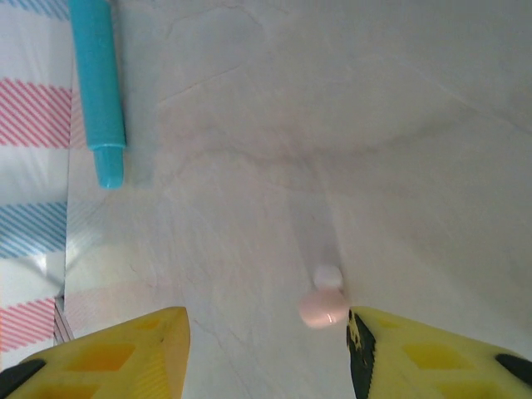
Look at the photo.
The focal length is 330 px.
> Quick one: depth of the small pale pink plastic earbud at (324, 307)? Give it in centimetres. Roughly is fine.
13 centimetres
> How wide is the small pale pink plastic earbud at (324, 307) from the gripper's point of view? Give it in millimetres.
18 millimetres
